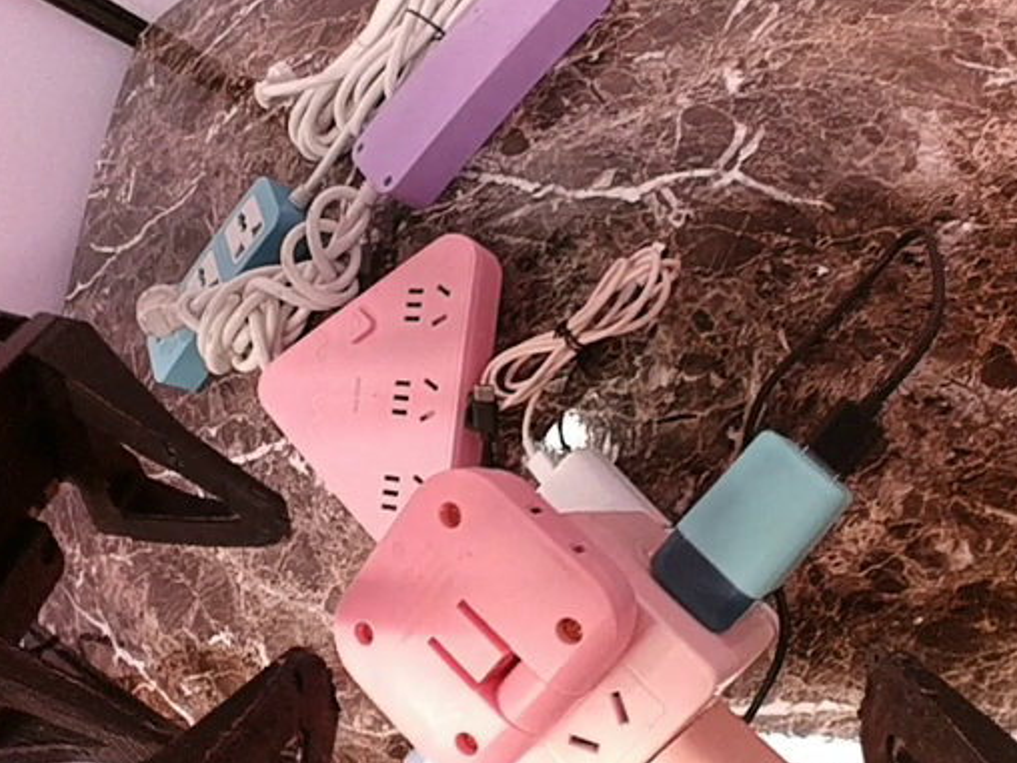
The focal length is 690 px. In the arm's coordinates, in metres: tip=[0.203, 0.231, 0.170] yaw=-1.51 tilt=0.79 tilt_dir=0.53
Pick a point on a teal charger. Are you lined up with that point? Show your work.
Teal charger: pixel (779, 501)
Where the gripper would land if it went straight down: (703, 635)
Error right in the picture ≈ 0.016 m
Error up in the picture ≈ 0.030 m
Picture right, in the arm's axes = (cos(yaw), sin(yaw)) = (cos(-1.51), sin(-1.51)) = (0.061, -0.998)
Picture up, in the arm's axes = (-sin(yaw), cos(yaw)) = (0.998, 0.061)
Move = error right × picture right + error up × picture up = 0.016 × (0.061, -0.998) + 0.030 × (0.998, 0.061) = (0.031, -0.014) m
Target = tip + move = (0.203, 0.231) + (0.031, -0.014) = (0.234, 0.217) m
Length of the move = √(0.031² + (-0.014)²) = 0.034 m
Lined up (within 0.02 m)? 0.034 ≥ 0.02, so no
